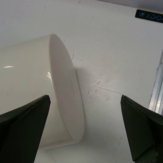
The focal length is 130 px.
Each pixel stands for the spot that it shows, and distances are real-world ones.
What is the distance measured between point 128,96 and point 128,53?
0.452 ft

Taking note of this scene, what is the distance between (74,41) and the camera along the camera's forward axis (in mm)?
466

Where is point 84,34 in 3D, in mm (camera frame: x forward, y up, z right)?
(465, 165, 12)

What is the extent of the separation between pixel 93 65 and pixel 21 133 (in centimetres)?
36.6

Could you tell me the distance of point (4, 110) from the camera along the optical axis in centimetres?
19.5

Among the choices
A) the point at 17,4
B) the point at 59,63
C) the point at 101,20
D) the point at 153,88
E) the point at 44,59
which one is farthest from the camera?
the point at 17,4

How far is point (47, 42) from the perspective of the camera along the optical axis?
0.213 m

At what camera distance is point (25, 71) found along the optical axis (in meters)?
0.198

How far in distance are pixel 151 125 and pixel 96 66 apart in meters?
0.370

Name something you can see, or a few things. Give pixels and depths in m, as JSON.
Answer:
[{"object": "aluminium rail", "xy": [162, 78], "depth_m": 0.406}]

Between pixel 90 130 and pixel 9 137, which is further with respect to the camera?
pixel 90 130

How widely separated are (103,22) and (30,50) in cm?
33.3

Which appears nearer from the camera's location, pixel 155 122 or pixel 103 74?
pixel 155 122

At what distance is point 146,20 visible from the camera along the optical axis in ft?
1.417

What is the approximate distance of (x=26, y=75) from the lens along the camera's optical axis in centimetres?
19.6

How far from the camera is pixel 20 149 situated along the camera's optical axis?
0.090m

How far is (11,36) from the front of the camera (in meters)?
0.517

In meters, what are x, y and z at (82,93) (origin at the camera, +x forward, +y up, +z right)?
(0.427, -0.039, 0.003)
